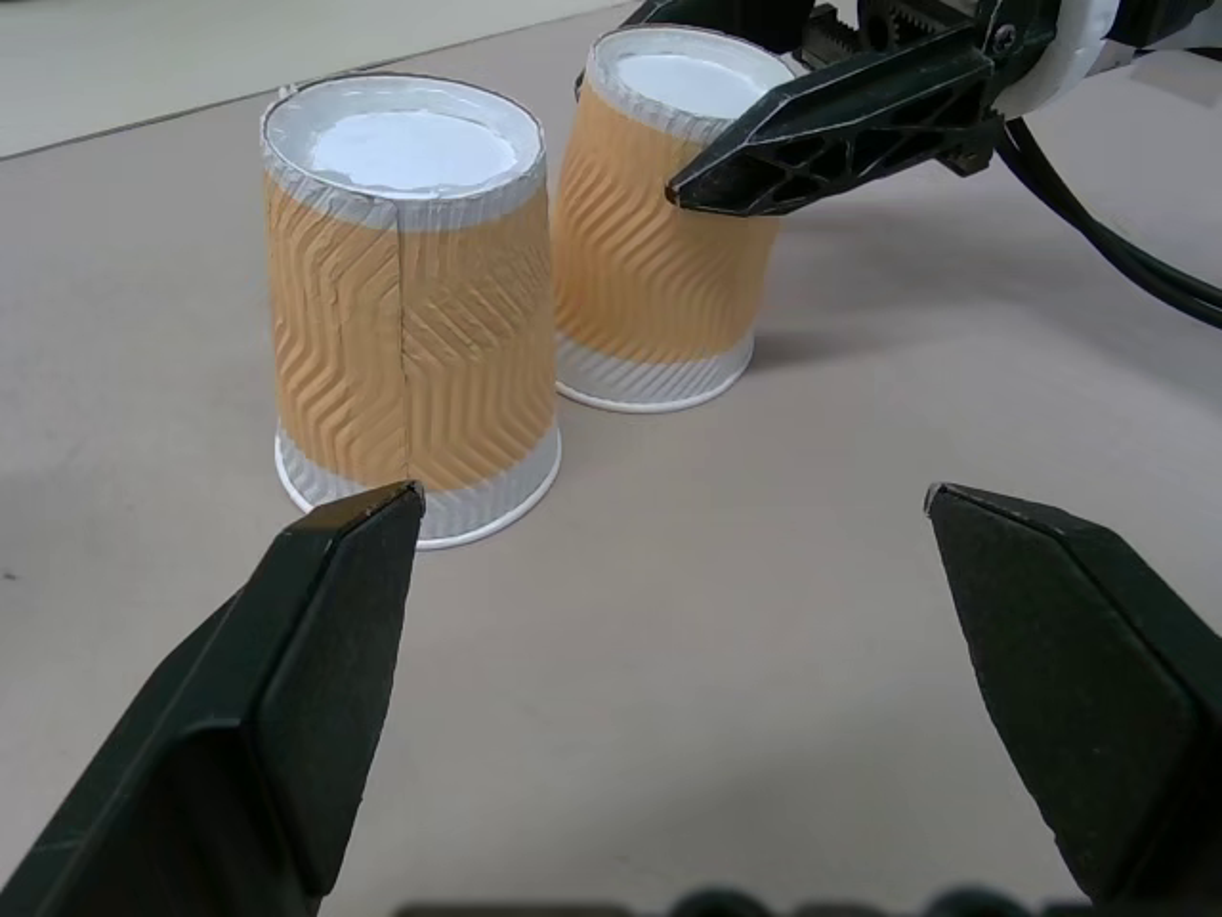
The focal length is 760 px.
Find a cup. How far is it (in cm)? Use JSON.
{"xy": [405, 182], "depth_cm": 14.1}
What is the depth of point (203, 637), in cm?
6.5
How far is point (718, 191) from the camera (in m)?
0.176
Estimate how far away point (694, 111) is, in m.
0.171
